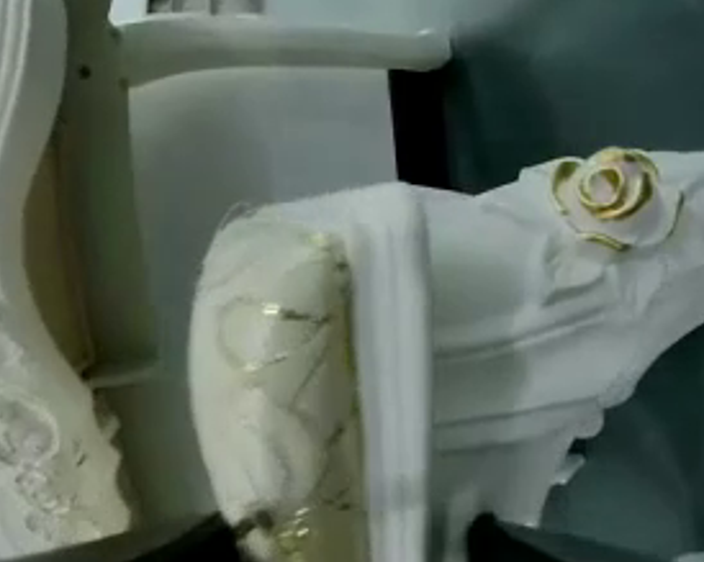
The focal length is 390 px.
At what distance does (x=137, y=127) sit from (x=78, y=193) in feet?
0.597

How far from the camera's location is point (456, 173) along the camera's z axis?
699 mm

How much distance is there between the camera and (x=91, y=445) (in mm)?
212

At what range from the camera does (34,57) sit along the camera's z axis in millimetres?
171

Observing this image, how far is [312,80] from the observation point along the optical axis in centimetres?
65.5

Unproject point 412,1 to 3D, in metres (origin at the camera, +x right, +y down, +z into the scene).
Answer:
(0.117, -0.554, 0.691)

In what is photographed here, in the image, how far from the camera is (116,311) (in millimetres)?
470

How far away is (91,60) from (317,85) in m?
0.362

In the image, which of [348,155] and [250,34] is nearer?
[250,34]

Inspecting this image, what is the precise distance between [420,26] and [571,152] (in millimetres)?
419

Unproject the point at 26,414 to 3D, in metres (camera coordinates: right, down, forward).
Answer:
(-0.204, 0.077, 0.190)

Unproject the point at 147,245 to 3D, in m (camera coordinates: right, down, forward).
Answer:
(-0.326, -0.064, 0.584)

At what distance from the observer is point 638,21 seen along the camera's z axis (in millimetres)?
334

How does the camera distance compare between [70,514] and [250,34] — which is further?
[250,34]

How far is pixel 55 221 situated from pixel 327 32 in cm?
48.8

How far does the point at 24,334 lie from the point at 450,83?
730 mm

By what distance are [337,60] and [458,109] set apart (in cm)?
22.6

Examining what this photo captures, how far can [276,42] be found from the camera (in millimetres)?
558

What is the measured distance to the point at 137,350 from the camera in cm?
47.7

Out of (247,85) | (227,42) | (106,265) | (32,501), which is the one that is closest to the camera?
(32,501)

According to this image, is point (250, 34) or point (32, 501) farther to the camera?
point (250, 34)

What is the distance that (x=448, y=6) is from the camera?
64.4 cm

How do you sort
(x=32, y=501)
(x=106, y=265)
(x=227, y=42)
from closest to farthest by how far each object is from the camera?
(x=32, y=501) → (x=106, y=265) → (x=227, y=42)
